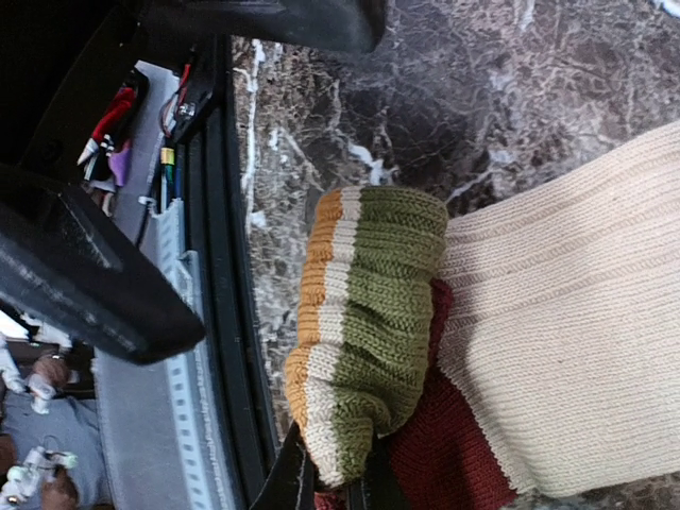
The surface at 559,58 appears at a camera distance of 8.1 centimeters.
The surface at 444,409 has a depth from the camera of 9.1 centimeters.
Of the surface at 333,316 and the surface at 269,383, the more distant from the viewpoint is the surface at 269,383.
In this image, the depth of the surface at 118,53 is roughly 8.1 centimeters.
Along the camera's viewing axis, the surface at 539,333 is 7.9 centimeters out.
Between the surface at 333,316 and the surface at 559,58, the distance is 9.7 centimeters.
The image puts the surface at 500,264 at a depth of 9.0 centimeters.
